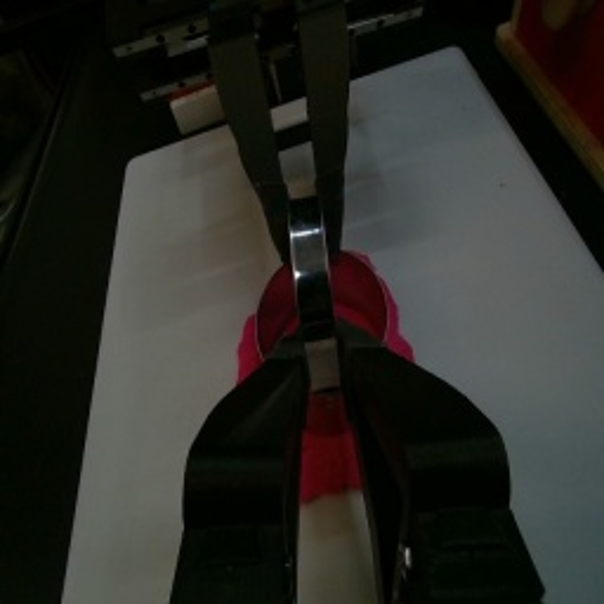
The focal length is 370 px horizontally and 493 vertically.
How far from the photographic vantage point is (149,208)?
259mm

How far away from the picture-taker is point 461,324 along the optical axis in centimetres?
17.5

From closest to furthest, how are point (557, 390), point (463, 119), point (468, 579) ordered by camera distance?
1. point (468, 579)
2. point (557, 390)
3. point (463, 119)

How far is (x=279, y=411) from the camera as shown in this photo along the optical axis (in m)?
0.09

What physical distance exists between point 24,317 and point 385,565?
252 mm

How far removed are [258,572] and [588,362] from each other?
0.522 ft

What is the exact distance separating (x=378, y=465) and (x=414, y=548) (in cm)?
4.0

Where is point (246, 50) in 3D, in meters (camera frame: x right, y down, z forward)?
(-0.023, -0.083, 0.162)

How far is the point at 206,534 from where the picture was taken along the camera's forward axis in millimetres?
70

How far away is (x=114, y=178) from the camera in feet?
0.95

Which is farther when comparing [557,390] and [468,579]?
[557,390]

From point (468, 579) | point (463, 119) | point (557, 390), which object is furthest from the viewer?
point (463, 119)

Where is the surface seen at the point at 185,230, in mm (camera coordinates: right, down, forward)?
(-75, -35, 240)

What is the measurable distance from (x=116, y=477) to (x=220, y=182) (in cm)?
15.3

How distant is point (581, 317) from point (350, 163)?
0.14m

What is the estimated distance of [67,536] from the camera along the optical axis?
0.548ft

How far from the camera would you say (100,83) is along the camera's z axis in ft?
1.23

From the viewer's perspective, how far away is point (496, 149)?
0.719 feet

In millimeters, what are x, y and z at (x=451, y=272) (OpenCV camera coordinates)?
(77, -11, 187)

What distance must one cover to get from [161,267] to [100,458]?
89mm

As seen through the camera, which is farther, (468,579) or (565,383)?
(565,383)

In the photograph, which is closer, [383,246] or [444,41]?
[383,246]

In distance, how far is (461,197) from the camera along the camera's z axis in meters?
0.21
